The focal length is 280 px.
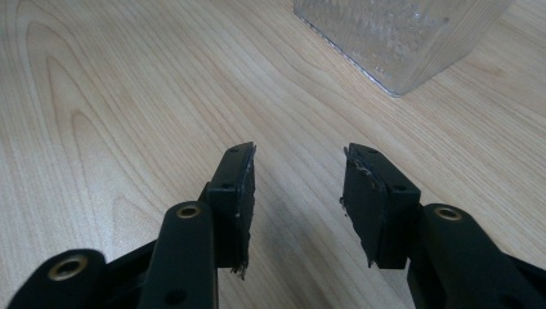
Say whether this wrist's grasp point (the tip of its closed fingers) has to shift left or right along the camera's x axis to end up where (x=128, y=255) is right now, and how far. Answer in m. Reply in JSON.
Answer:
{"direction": "left", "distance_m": 0.043}

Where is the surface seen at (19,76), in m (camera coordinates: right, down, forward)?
(-0.145, -0.045, 0.160)

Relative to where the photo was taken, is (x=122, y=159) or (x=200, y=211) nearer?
(x=200, y=211)

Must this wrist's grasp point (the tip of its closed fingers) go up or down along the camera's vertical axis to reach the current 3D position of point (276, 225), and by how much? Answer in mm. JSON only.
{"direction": "down", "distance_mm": 25}

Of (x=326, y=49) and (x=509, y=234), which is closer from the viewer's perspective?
(x=509, y=234)

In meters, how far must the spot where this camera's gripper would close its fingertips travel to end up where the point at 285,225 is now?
0.027

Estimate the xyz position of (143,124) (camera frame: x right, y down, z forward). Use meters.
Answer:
(-0.068, -0.016, 0.146)

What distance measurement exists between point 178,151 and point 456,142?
0.145m

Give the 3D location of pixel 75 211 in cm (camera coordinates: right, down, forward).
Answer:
(-8.7, 2.5, 12.3)

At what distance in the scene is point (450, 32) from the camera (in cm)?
12.7

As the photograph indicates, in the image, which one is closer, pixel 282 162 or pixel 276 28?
pixel 282 162

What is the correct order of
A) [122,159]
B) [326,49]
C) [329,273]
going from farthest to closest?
[326,49]
[122,159]
[329,273]

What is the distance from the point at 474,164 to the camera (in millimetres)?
142

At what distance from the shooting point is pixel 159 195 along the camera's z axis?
128 millimetres

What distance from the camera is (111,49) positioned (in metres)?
0.173

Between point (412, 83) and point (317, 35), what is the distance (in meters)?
0.070

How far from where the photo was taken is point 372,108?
157 mm

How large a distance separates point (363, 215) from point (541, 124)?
0.148m

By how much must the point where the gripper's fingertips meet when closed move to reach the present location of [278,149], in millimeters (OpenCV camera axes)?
(-6, -9, 29)

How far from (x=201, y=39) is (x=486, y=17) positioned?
0.160 meters

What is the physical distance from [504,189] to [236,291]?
0.135 m

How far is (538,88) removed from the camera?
0.557ft

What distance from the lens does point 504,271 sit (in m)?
0.051

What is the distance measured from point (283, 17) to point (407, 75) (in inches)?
3.75

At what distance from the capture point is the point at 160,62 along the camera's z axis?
0.169 meters

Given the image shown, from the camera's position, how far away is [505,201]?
0.132m

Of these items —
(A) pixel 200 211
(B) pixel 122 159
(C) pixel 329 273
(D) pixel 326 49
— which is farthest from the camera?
(D) pixel 326 49
